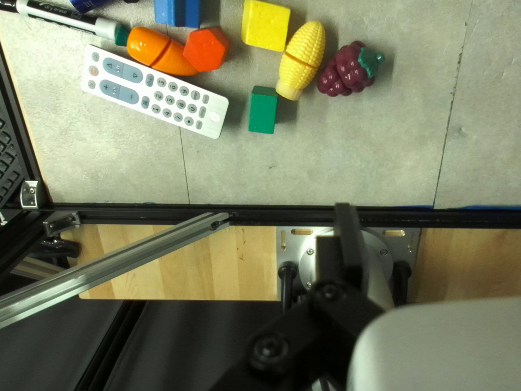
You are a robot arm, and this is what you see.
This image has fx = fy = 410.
Question: What's the actual width across the remote at (123, 81)? Report lengths in inches.
Answer: around 1.9 inches

Question: Give me the longest visible dimension of the remote at (123, 81). Report lengths in inches.
Answer: around 5.9 inches

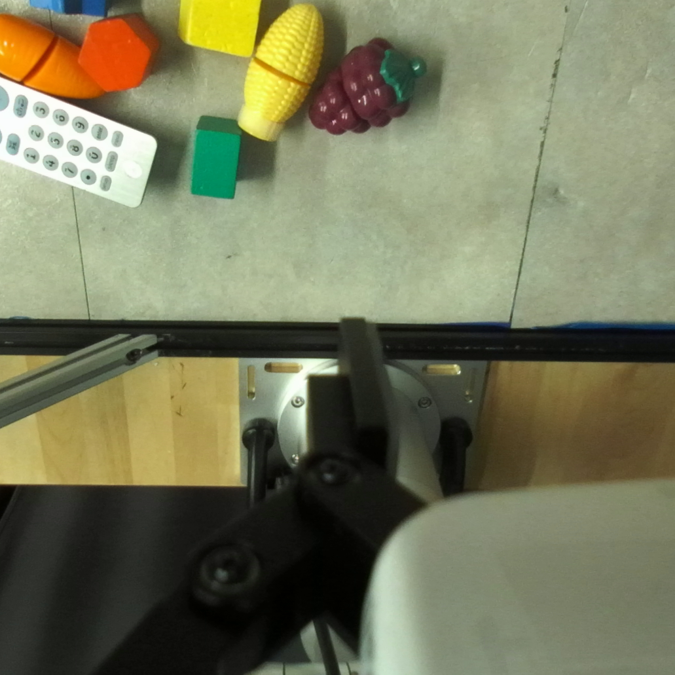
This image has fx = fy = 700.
Question: What's the actual width across the toy corn at (281, 74)? Report lengths in inches.
Answer: around 1.4 inches

Question: Give me the longest visible dimension of the toy corn at (281, 74). Report lengths in inches.
Answer: around 3.1 inches

